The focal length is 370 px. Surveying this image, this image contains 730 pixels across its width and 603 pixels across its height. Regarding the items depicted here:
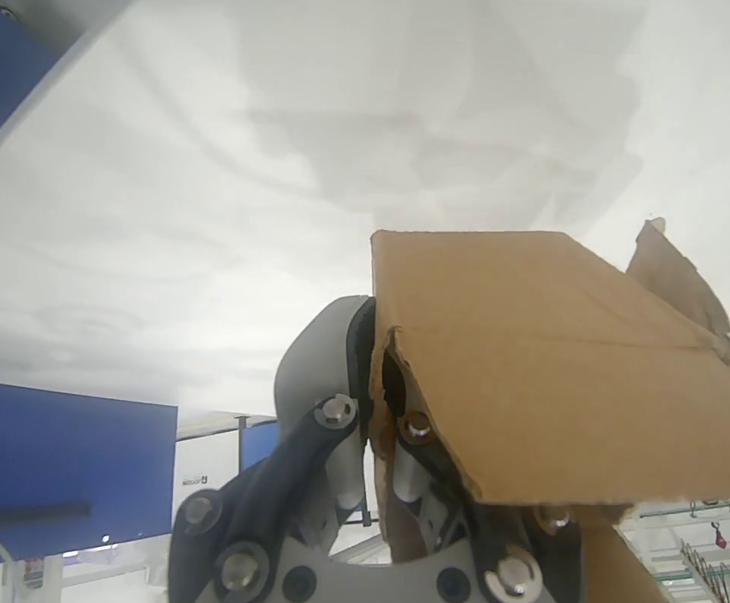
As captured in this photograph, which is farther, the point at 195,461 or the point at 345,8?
the point at 195,461

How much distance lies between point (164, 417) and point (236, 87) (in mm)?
593

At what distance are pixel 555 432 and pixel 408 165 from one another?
4.64 inches

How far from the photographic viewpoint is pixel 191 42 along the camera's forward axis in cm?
10.4

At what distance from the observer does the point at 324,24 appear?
10.4cm

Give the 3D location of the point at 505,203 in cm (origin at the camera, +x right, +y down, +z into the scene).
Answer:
(6.9, -4.8, 18.0)

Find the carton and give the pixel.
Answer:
[561, 373]

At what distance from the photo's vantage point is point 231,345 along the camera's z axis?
0.320 metres

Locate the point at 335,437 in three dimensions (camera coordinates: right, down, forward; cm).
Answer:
(-0.7, 3.1, 8.0)

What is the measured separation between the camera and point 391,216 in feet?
0.598

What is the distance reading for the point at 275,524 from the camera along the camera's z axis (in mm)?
64

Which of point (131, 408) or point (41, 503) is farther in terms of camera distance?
point (131, 408)

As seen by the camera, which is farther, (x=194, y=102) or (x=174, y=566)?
(x=194, y=102)

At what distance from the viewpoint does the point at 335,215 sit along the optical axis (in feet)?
0.582

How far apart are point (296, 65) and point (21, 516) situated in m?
0.542

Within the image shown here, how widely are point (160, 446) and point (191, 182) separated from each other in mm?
549

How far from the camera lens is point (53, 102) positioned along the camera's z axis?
11.4 centimetres

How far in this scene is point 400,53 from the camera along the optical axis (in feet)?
0.369
